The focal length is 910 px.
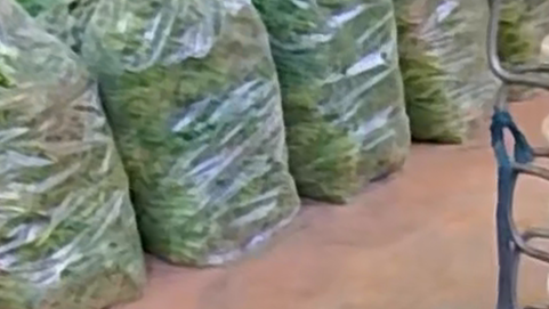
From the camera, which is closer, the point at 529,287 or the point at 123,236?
the point at 529,287

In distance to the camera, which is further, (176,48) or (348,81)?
(348,81)

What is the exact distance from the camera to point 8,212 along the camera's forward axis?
4.791 ft

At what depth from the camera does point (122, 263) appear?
1568 millimetres

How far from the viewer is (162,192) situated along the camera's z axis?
5.331ft

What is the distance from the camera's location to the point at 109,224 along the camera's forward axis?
61.44 inches

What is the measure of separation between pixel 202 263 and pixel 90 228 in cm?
24.4

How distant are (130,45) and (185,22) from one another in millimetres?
101

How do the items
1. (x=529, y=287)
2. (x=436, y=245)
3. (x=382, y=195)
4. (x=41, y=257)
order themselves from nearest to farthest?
(x=529, y=287) < (x=41, y=257) < (x=436, y=245) < (x=382, y=195)

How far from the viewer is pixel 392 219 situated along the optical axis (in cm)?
177.7

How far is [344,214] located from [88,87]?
591 millimetres

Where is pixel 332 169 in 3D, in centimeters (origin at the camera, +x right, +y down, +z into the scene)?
(11.7, 3.0, 182.2)

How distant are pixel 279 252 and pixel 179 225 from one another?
0.195m

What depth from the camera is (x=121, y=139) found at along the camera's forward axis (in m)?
1.595

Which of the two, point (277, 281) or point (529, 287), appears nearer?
point (529, 287)

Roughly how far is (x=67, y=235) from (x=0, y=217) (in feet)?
0.368

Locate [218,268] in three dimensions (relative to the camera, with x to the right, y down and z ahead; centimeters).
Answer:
(-10.2, 20.9, 167.6)

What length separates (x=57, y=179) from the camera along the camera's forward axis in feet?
4.890

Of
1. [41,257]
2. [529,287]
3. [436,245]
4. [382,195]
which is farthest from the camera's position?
[382,195]

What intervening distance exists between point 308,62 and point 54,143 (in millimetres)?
522

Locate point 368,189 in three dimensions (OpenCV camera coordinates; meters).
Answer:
(0.201, 0.076, 1.946)

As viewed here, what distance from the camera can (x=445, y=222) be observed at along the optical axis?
67.73 inches

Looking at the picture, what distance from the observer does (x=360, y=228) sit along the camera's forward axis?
1.757 metres
